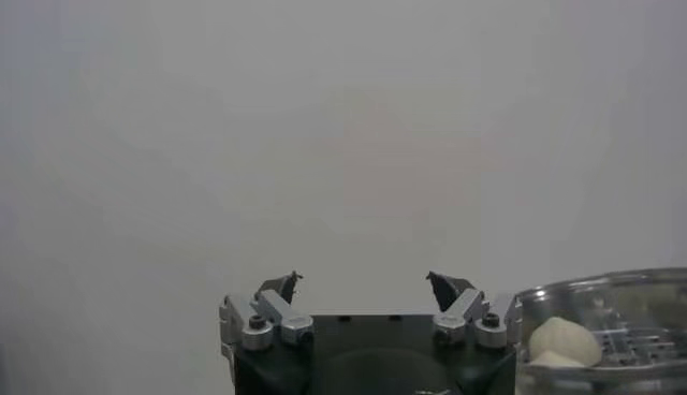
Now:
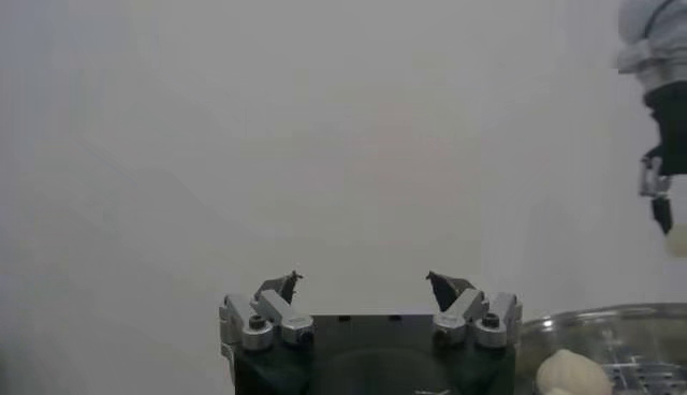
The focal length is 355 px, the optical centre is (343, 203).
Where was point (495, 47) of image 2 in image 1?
[488, 21]
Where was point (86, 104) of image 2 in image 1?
[71, 84]
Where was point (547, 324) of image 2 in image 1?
[540, 294]
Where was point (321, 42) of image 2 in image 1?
[311, 17]
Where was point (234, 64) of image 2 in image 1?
[223, 41]
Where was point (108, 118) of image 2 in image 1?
[95, 98]
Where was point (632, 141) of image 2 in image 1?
[624, 115]
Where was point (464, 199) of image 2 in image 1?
[457, 175]
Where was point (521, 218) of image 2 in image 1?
[514, 193]
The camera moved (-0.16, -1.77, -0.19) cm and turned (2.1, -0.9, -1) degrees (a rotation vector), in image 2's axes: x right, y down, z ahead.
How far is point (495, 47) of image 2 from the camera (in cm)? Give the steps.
Same point in image 1: (488, 21)
Lens distortion: small
With the camera's turn undone = (488, 21) rotated by (-2.1, 0.9, 1) degrees = (495, 39)
Shift in y = 39 - 47 = -8 px, too small to triangulate
Depth ≈ 71.5 cm
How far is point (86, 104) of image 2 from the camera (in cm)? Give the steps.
Same point in image 1: (71, 84)
Lens distortion: small
With the camera's turn undone = (71, 84) rotated by (-2.1, 0.9, 1) degrees = (85, 95)
Shift in y = 95 - 104 = -9 px, too small to triangulate
Depth ≈ 67.4 cm
